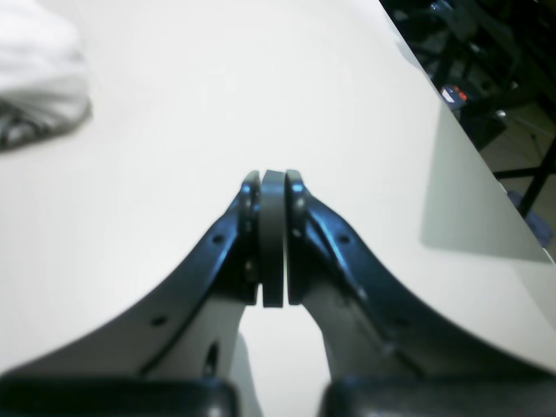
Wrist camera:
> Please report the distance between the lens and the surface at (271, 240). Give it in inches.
3.7 in.
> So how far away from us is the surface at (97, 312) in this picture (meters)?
0.187 m.
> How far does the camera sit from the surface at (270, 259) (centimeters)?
9.6 cm.
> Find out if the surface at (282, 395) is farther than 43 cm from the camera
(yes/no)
No.
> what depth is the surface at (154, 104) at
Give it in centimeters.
29.7 cm.
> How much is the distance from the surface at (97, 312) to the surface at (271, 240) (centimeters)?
14.5 cm.
